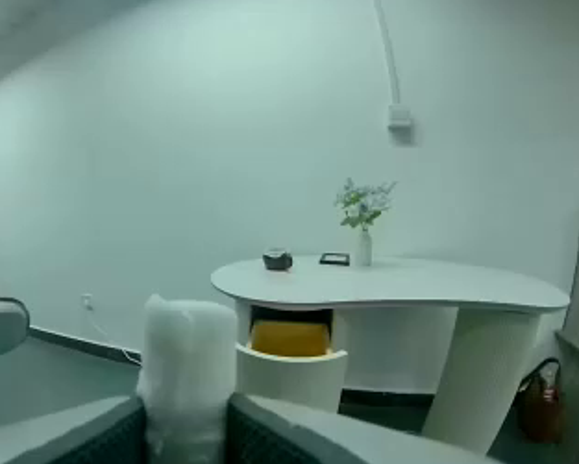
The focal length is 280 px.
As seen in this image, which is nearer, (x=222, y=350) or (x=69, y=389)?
(x=222, y=350)

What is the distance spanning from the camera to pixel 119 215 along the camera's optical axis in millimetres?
1351

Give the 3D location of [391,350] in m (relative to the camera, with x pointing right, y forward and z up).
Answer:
(0.502, 1.298, -0.535)

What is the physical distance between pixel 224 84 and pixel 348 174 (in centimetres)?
69.9

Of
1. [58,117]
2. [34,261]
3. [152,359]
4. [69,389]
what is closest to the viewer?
[152,359]

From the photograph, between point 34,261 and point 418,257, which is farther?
point 34,261

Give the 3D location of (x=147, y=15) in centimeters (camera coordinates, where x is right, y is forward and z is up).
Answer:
(-67.0, 121.8, 122.9)

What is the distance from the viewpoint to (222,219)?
1.31m

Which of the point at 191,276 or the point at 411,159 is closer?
the point at 411,159

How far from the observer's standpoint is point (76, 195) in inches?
53.45

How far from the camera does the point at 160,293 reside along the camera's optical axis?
137.8 cm

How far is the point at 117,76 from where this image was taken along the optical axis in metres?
1.27

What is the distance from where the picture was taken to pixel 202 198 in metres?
1.31

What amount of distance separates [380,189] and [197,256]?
87.6 cm

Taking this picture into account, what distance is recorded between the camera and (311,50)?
1.21m

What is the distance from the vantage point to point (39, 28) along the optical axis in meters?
1.25

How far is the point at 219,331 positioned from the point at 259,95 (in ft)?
4.36

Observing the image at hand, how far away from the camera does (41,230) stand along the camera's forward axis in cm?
140.4

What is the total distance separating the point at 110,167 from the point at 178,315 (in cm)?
160.0

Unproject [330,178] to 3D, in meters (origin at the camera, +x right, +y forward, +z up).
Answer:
(0.179, 1.265, 0.231)

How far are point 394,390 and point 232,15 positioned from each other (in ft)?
6.51

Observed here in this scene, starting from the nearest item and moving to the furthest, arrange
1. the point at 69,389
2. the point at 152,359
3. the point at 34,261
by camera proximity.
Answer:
the point at 152,359 → the point at 69,389 → the point at 34,261

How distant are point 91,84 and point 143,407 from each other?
1.87m
